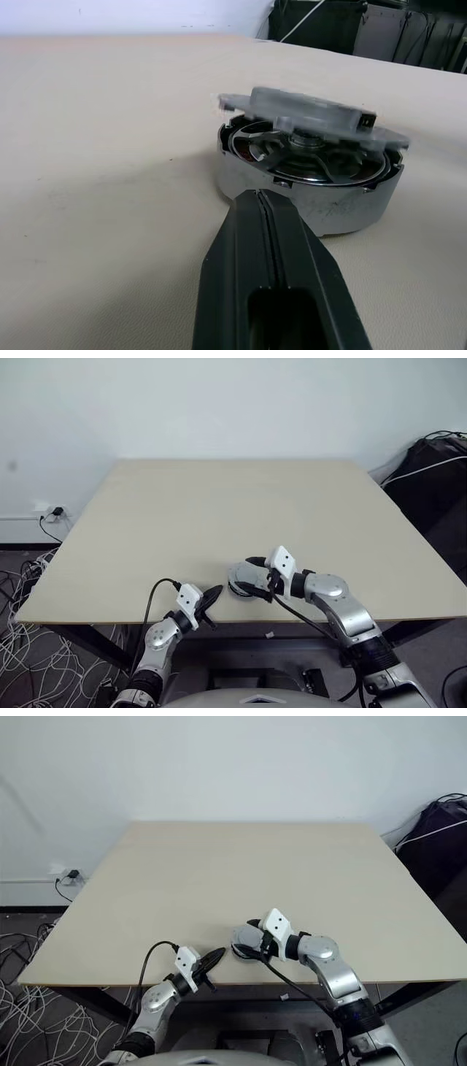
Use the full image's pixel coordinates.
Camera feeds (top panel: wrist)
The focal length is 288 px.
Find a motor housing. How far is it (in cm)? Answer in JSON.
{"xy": [321, 205], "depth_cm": 12.3}
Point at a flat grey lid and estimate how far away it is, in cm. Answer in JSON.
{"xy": [313, 117], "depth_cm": 12.0}
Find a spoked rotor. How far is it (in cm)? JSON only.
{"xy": [306, 156], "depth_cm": 13.6}
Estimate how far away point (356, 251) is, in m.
0.130
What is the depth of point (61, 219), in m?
0.131
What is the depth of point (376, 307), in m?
0.104
